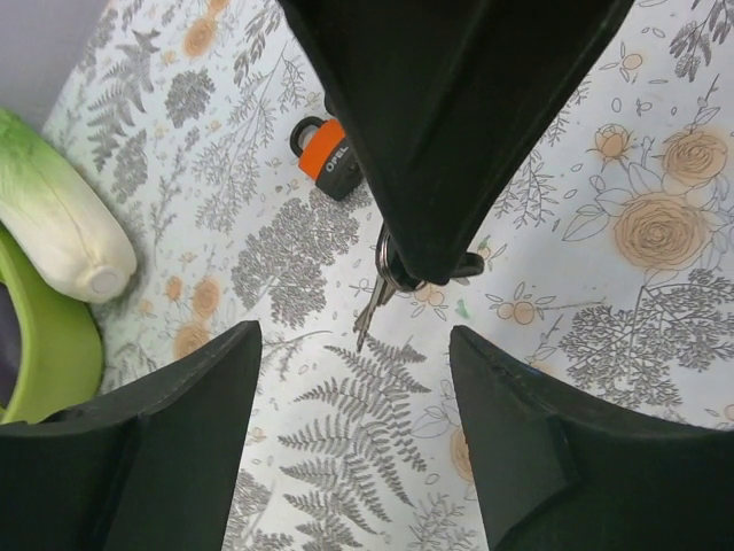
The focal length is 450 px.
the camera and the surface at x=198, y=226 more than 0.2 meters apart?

yes

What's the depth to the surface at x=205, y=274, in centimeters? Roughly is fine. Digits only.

37

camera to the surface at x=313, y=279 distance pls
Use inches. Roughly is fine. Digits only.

12

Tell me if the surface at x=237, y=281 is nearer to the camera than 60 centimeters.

yes

